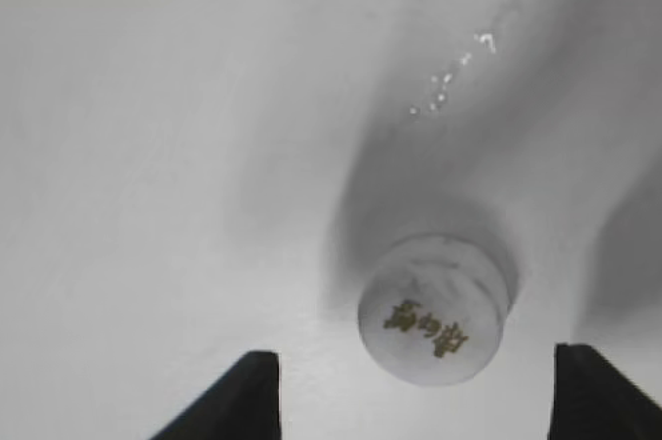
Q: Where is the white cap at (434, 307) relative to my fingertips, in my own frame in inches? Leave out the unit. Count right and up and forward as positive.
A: 0.1, 0.5, 0.4
